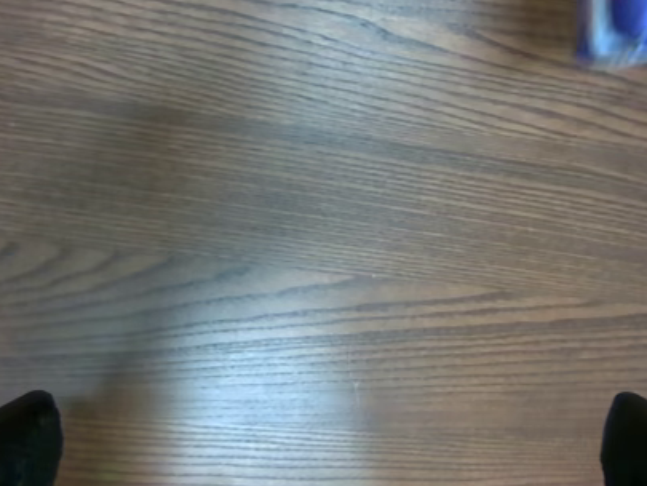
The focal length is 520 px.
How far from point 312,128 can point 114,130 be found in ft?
0.381

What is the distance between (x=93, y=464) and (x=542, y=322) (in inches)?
13.26

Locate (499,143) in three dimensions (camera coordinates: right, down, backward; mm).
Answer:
(113, -64, -333)

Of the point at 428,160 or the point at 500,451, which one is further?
the point at 500,451

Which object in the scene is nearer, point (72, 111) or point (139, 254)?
point (72, 111)

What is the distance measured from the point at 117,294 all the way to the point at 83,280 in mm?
22

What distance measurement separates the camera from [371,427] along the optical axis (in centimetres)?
38.6

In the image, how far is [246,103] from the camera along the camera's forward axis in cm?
30.6

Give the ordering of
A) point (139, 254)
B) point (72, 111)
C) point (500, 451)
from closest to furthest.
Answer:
point (72, 111) < point (139, 254) < point (500, 451)

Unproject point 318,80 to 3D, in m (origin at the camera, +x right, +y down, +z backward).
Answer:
(-0.003, -0.096, -0.307)

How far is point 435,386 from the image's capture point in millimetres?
382

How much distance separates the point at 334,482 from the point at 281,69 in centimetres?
30.1

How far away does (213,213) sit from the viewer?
1.058 ft

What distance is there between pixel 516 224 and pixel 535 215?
0.015 meters

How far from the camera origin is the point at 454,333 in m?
0.371

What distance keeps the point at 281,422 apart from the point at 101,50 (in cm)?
26.9

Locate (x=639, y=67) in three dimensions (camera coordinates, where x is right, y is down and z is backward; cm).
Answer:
(20.3, -11.3, -32.9)

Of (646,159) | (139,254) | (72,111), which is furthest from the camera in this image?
(646,159)

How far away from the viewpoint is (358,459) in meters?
0.393

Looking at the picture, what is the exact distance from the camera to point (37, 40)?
0.282 metres

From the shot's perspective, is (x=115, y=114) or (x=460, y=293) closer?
(x=115, y=114)

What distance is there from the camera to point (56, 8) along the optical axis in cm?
27.9

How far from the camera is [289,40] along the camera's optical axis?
0.299 m
